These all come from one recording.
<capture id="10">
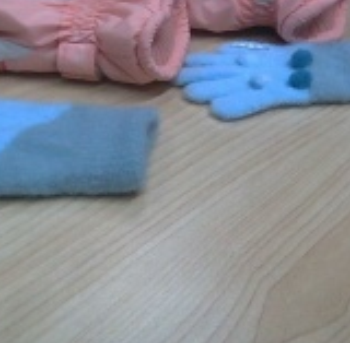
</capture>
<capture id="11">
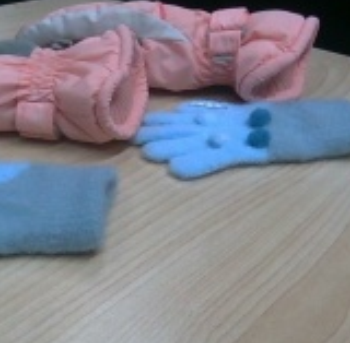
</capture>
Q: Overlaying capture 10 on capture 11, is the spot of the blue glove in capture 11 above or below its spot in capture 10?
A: below
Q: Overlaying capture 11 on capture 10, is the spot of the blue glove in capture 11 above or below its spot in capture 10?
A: below
